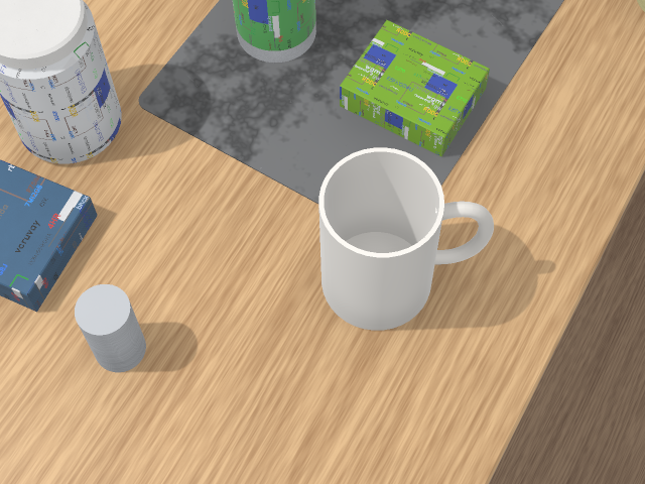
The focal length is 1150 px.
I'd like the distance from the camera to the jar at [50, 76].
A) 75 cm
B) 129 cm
A
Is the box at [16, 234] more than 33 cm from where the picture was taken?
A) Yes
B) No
A
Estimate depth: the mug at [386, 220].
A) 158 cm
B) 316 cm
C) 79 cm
C
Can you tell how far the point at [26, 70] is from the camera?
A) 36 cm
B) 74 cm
B
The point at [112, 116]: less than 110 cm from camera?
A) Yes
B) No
A
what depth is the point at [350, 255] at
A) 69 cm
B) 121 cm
A
